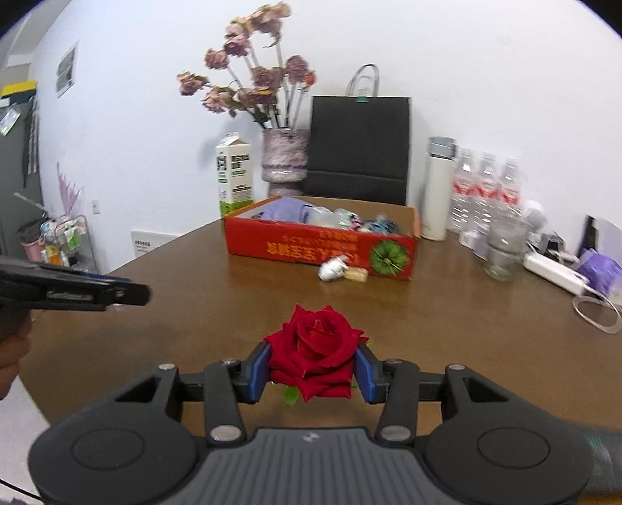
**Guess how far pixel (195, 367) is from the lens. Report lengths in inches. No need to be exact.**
10in

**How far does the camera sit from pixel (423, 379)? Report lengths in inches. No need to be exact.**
4in

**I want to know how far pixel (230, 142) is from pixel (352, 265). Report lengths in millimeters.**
457mm

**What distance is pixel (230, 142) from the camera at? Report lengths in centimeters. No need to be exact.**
64cm

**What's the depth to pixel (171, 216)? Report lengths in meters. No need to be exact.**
1.09m

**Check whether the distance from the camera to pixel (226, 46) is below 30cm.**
nope

